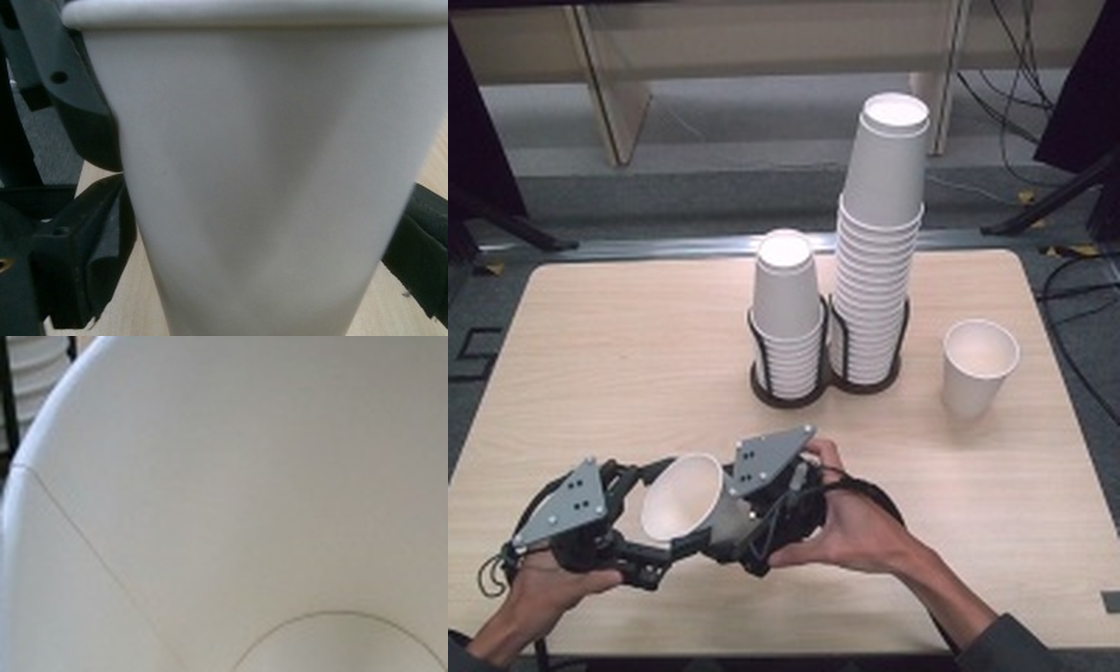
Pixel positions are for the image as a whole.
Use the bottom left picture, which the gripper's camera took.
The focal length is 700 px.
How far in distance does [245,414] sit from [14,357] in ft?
0.913

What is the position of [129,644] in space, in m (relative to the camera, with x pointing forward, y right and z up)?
(0.102, -0.013, -0.020)

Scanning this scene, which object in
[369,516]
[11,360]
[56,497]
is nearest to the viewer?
[56,497]

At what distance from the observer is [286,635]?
0.481 feet

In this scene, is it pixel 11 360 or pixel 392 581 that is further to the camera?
pixel 11 360

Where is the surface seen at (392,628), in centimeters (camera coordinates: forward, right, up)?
(14.0, 3.4, -2.5)

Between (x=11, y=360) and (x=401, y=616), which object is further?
(x=11, y=360)

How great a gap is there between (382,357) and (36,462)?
1.87 inches

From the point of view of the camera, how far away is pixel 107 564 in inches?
3.81

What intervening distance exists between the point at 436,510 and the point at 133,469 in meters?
0.046

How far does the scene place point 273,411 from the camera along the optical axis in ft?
0.333

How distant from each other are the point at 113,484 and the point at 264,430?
2.4 cm

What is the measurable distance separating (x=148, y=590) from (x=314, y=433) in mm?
35

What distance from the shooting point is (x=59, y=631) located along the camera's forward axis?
0.286 ft

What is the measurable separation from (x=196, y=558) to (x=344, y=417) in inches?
1.38

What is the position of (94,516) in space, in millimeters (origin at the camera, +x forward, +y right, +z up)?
(93, -17, -2)

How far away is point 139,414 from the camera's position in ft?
0.307

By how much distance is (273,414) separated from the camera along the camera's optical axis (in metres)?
0.102

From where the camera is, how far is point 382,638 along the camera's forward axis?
0.140 meters

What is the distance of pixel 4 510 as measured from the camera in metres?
0.082

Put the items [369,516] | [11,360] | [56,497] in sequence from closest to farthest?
[56,497] → [369,516] → [11,360]

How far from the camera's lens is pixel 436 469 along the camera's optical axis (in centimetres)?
9.9

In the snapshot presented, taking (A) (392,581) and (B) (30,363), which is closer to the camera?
(A) (392,581)
